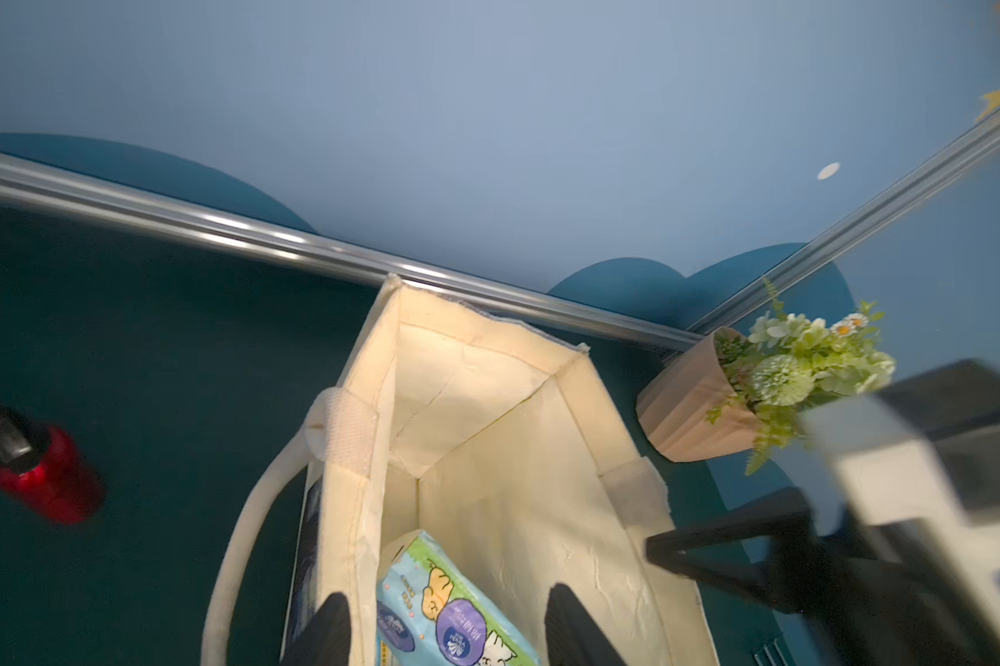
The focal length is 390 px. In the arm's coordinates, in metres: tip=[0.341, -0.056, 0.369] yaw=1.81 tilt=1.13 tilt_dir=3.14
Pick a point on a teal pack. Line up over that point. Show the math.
Teal pack: at (457, 645)
Where the gripper would land: (355, 617)
Gap right in the picture ~ 0.105 m
Gap up in the picture ~ -0.007 m
Picture right, in the arm's axes = (cos(yaw), sin(yaw)) = (cos(1.81), sin(1.81)) = (-0.237, 0.972)
Picture up, in the arm's axes = (-sin(yaw), cos(yaw)) = (-0.972, -0.237)
Move = gap right * picture right + gap up * picture up = 0.105 * (-0.237, 0.972) + (-0.007) * (-0.972, -0.237) = (-0.018, 0.104) m
New position = tip + move = (0.341, -0.056) + (-0.018, 0.104) = (0.323, 0.048) m
Distance to move = sqrt((-0.018)**2 + 0.104**2) = 0.106 m
Lined up before the move (within 0.02 m)? 0.106 >= 0.02, so no
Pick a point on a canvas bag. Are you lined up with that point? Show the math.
Canvas bag: at (476, 445)
Where the gripper would land: (355, 617)
Gap right in the picture ~ 0.135 m
Gap up in the picture ~ 0.148 m
Picture right, in the arm's axes = (cos(yaw), sin(yaw)) = (cos(1.81), sin(1.81)) = (-0.237, 0.972)
Picture up, in the arm's axes = (-sin(yaw), cos(yaw)) = (-0.972, -0.237)
Move = gap right * picture right + gap up * picture up = 0.135 * (-0.237, 0.972) + 0.148 * (-0.972, -0.237) = (-0.176, 0.096) m
New position = tip + move = (0.341, -0.056) + (-0.176, 0.096) = (0.165, 0.040) m
Distance to move = sqrt((-0.176)**2 + 0.096**2) = 0.200 m
Lined up (within 0.02 m)? 0.200 >= 0.02, so no
